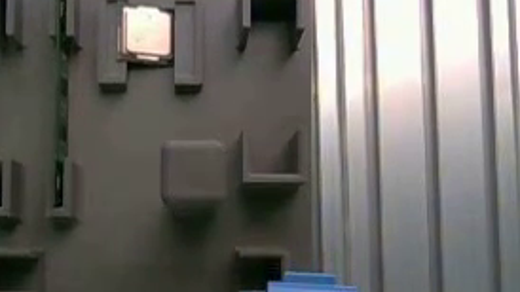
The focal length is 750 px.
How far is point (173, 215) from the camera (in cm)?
47.3
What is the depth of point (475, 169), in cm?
49.7
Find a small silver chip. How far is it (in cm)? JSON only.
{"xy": [147, 29], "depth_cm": 46.9}
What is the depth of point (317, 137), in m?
0.491
